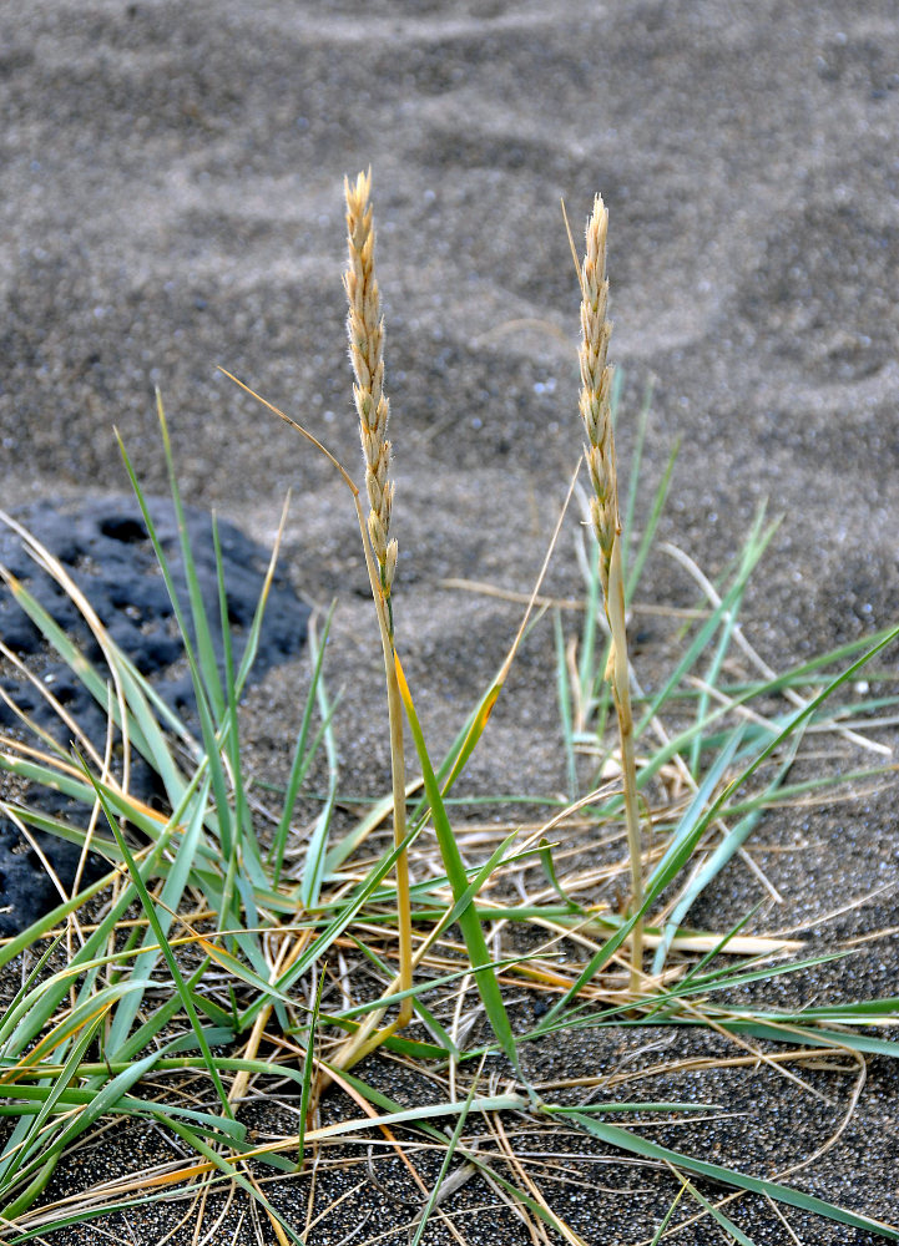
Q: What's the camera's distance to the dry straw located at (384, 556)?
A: Approximately 618mm.
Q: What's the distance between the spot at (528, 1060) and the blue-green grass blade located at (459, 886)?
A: Approximately 115mm.
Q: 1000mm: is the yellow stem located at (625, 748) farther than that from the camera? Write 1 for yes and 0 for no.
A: 0
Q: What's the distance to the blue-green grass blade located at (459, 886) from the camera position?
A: Approximately 682mm.
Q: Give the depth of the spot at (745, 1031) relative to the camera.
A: Approximately 741mm.
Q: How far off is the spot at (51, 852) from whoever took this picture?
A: Approximately 808mm.
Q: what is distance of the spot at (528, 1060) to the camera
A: Approximately 743mm.
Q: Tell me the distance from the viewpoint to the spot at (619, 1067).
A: Approximately 737mm.
